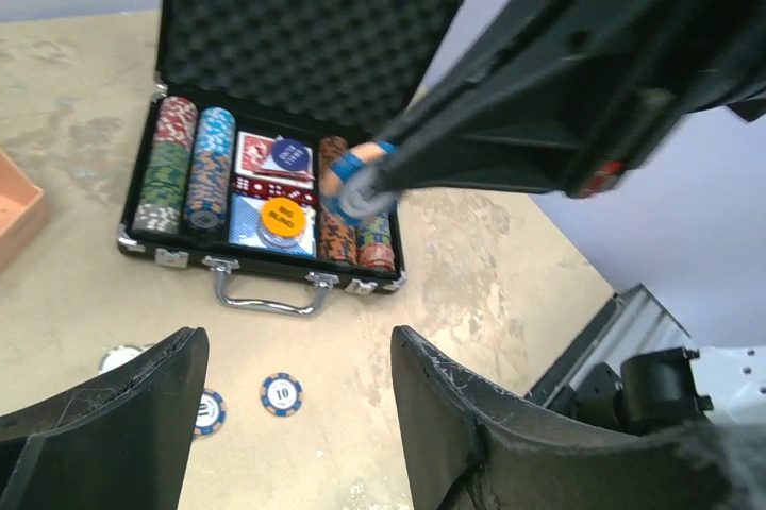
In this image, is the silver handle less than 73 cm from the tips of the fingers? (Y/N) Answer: Y
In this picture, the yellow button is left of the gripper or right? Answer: From what I can see, left.
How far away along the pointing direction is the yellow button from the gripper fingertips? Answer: The yellow button is 28.2 cm ahead.
